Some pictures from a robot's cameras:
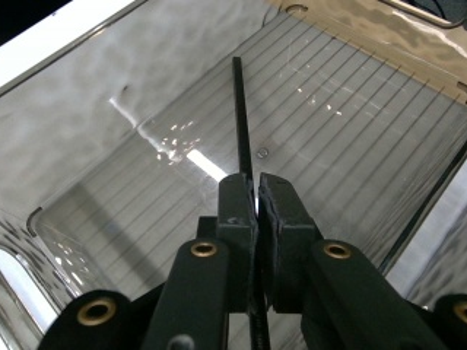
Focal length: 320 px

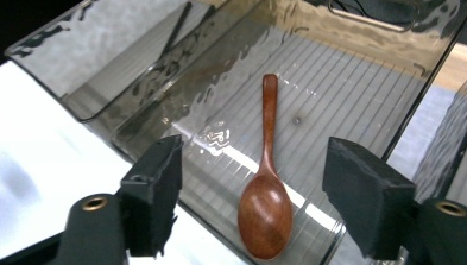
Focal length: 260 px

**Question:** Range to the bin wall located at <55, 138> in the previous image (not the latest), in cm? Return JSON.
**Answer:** {"answer_cm": 16.4}

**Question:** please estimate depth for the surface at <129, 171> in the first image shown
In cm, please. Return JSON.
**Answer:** {"answer_cm": 19.5}

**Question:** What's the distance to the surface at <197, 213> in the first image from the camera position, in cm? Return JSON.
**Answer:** {"answer_cm": 18.1}

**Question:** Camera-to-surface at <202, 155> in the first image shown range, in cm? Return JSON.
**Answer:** {"answer_cm": 19.7}

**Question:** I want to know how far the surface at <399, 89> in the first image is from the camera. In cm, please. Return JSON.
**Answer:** {"answer_cm": 21.4}

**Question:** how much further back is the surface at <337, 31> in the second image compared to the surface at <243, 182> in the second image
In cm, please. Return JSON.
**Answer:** {"answer_cm": 6.7}

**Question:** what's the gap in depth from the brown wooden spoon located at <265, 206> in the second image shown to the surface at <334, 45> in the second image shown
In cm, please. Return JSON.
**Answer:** {"answer_cm": 10.9}

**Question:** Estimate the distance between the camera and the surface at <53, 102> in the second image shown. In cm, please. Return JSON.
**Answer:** {"answer_cm": 31.9}

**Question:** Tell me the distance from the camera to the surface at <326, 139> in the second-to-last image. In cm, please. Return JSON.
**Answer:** {"answer_cm": 20.0}

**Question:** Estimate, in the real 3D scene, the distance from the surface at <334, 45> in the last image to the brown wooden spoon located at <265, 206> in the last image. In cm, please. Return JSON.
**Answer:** {"answer_cm": 21.1}

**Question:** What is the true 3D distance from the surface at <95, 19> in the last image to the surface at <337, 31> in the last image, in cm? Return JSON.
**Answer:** {"answer_cm": 28.4}

